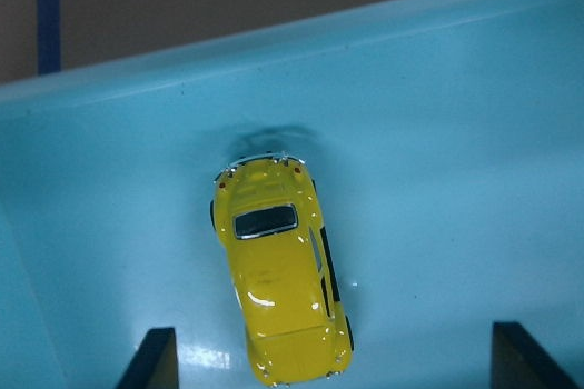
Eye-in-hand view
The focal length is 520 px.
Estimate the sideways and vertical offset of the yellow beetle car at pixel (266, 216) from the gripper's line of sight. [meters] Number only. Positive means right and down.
-0.02, -0.03
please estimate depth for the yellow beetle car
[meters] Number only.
0.19
